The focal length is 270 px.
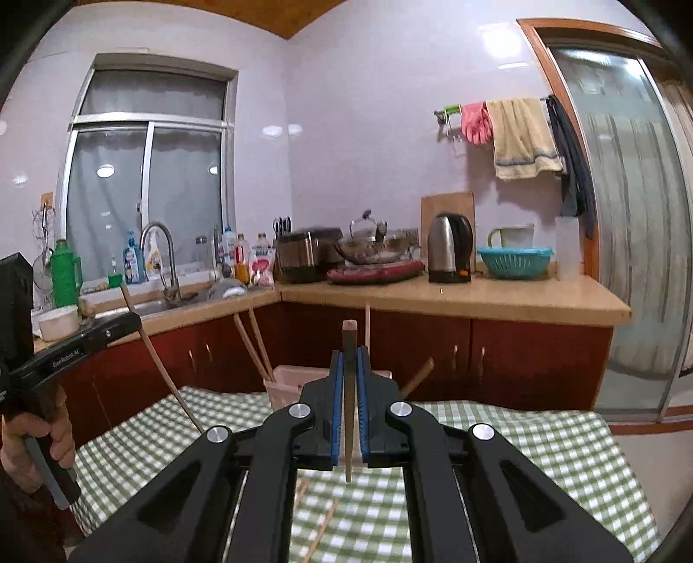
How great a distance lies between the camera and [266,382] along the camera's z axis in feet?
1.22

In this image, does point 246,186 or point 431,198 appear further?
point 246,186

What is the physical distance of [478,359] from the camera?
0.59 meters

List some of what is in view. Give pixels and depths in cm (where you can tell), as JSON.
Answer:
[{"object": "pale perforated basket", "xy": [288, 381]}, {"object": "wooden counter", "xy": [498, 299], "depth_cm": 55.7}, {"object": "sliding glass door", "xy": [628, 238]}, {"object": "upright chopstick", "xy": [349, 336]}, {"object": "green-and-white check cloth", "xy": [542, 455], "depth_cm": 27.8}]

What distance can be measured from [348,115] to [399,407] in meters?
1.66

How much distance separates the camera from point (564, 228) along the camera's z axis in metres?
0.63

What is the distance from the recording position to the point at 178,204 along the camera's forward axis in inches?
52.23

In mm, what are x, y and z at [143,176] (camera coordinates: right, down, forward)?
(-1145, -647, 1047)

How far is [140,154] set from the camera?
1.04 meters

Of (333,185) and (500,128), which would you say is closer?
(500,128)

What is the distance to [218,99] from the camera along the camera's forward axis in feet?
4.57

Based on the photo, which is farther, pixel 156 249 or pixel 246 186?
pixel 246 186

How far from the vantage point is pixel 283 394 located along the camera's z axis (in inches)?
14.10

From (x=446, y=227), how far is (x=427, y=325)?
1.118ft

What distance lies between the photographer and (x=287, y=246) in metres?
1.13

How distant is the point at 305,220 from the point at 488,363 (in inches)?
56.78

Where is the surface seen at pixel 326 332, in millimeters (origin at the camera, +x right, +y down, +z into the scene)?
(-78, 141, 921)

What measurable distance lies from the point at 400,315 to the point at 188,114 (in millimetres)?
1865
